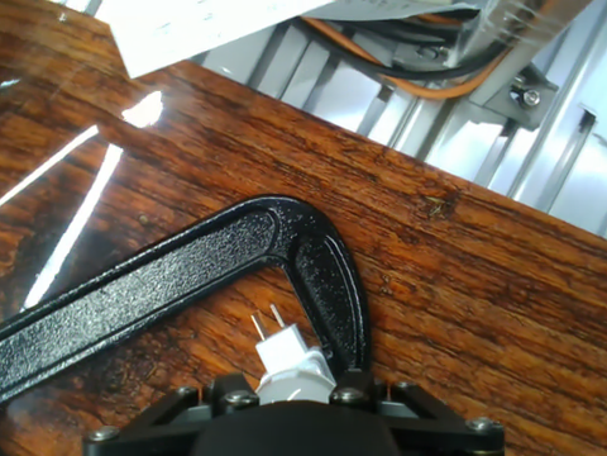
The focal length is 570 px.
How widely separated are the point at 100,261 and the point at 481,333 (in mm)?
246

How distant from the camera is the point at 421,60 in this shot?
35.3cm

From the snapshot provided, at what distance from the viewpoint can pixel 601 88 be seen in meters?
0.354

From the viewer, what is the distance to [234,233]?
35.5cm

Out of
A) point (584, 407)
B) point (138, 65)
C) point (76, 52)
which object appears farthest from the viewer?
point (76, 52)

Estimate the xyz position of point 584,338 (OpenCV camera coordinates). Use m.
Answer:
(0.171, 0.067, 0.349)

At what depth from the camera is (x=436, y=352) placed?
0.355 m

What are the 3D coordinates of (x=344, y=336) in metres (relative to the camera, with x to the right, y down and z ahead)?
(0.025, 0.065, 0.344)

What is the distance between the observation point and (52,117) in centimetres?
37.7

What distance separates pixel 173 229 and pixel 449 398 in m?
0.203

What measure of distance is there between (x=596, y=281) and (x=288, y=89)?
22.5 cm

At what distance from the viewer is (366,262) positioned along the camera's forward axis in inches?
14.19

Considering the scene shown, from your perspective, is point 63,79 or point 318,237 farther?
point 63,79

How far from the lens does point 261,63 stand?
1.218 ft

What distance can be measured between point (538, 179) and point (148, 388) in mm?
279

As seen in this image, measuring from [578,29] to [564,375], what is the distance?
21.3 cm

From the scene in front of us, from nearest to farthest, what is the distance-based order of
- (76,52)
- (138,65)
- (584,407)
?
(138,65) < (584,407) < (76,52)

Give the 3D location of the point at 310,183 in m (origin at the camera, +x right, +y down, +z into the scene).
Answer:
(0.004, -0.029, 0.365)

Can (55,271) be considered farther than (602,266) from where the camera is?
Yes

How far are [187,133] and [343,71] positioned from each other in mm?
109

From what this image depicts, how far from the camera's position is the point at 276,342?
13.65 inches

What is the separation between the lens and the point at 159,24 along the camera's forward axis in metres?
0.293
